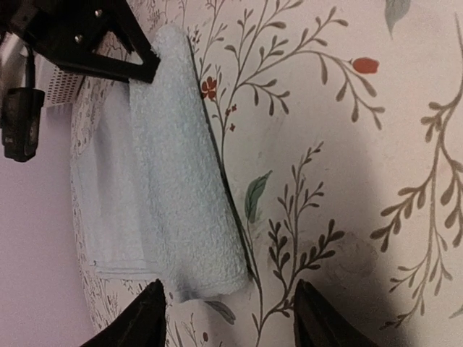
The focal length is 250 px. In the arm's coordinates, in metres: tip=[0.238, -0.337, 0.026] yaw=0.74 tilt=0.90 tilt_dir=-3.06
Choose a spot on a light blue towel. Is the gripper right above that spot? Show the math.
Light blue towel: at (158, 220)
Spot straight below the gripper: (263, 279)
Offset right in the picture ≈ -0.070 m
Offset up in the picture ≈ 0.024 m
Picture right, in the arm's axes = (cos(yaw), sin(yaw)) = (cos(0.74), sin(0.74)) = (0.738, 0.674)
Picture up, in the arm's axes = (-sin(yaw), cos(yaw)) = (-0.674, 0.738)
Move = offset right · picture right + offset up · picture up = -0.070 · (0.738, 0.674) + 0.024 · (-0.674, 0.738) = (-0.068, -0.029) m
Target = tip + move = (0.238, -0.337) + (-0.068, -0.029) = (0.170, -0.366) m
Length of the move = √((-0.068)² + (-0.029)²) = 0.074 m
Lined up (within 0.02 m)? 0.074 ≥ 0.02, so no
